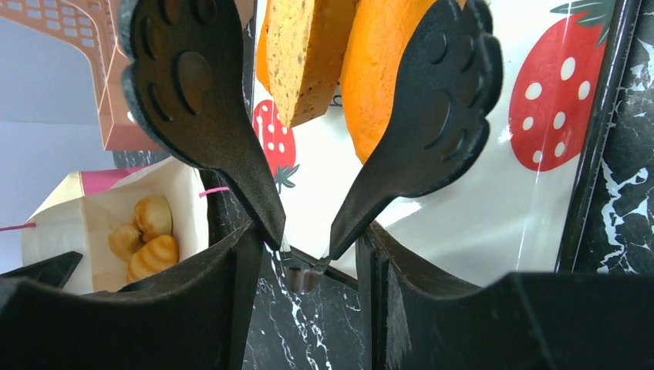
Q1. Find a croissant and give the pixel.
A1. (150, 235)

